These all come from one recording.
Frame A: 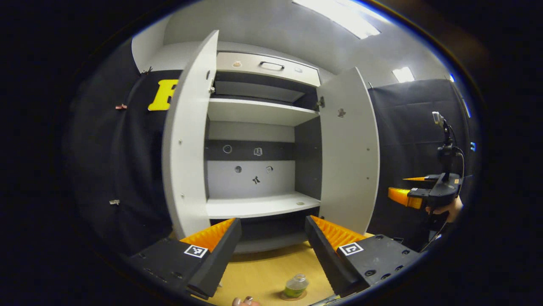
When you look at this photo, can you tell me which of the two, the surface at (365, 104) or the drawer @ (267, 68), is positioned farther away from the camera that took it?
drawer @ (267, 68)
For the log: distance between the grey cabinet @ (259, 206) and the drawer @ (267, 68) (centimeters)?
67.5
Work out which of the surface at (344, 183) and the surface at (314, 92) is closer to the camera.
surface at (344, 183)
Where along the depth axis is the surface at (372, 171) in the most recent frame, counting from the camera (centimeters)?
32.2
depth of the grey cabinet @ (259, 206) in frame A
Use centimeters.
53.1
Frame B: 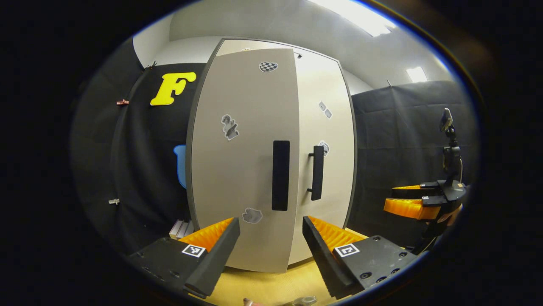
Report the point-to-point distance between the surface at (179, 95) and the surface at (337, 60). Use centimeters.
94.9
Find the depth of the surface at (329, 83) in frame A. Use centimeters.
47.7
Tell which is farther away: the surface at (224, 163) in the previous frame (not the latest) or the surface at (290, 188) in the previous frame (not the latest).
surface at (290, 188) in the previous frame (not the latest)
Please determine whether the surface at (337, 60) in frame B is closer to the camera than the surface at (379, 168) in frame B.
yes
